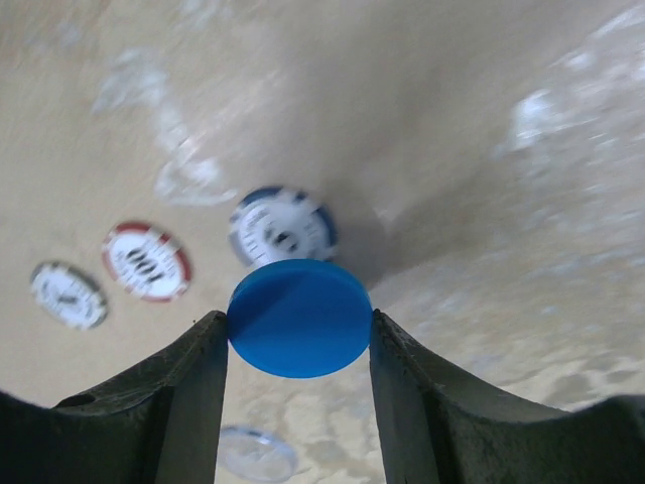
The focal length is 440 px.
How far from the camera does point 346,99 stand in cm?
13.1

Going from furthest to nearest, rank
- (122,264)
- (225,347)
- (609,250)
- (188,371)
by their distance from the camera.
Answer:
(122,264)
(609,250)
(225,347)
(188,371)

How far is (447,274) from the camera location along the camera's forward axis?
0.158 meters

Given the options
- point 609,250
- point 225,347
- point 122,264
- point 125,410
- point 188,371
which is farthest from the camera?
point 122,264

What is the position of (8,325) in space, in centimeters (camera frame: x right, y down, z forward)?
(-17.6, 4.7, 23.6)

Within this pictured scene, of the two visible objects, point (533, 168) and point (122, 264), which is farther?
point (122, 264)

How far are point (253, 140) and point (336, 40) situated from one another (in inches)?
1.62

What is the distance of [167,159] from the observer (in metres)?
0.156

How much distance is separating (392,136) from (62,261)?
0.160m

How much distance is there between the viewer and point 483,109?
125 millimetres

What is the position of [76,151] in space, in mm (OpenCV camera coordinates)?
(-94, -34, 162)

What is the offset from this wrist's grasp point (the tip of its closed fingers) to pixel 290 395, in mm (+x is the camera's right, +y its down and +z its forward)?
(-8, 48, 68)

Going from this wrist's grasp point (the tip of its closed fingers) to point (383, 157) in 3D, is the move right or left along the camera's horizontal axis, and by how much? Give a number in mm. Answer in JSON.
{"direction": "right", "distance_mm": 26}

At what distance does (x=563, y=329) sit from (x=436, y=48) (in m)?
0.109

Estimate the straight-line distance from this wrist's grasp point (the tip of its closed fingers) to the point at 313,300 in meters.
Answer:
0.013

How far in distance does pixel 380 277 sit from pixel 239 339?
5.6 centimetres

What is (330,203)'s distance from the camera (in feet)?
0.498

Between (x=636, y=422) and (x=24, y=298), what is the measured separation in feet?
0.848

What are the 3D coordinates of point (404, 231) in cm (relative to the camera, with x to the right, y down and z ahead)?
(2.8, -0.4, 15.2)

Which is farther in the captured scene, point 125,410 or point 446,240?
point 446,240

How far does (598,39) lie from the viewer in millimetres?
111

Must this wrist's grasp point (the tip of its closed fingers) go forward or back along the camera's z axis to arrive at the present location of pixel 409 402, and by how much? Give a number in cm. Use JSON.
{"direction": "back", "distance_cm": 5.9}

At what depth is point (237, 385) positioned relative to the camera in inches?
8.69

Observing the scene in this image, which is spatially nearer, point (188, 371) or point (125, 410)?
point (125, 410)

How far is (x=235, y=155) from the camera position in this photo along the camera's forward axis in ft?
0.490

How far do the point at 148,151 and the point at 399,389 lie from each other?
0.388 feet

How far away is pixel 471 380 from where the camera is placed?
87mm
